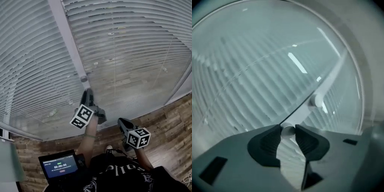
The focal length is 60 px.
1. how far away is point 318,126 from the camera in this shot
In centimetres, please.
18.3
2. how far away is the thin white tilt wand at 316,101 from the camera in this shot
In centimetres, please.
12.5
3. From the camera, how far is point 307,57? In centimetres, please.
17.8
4. How far away does point 247,112 sit from the point where this was shot? In centimetres, please.
11.0
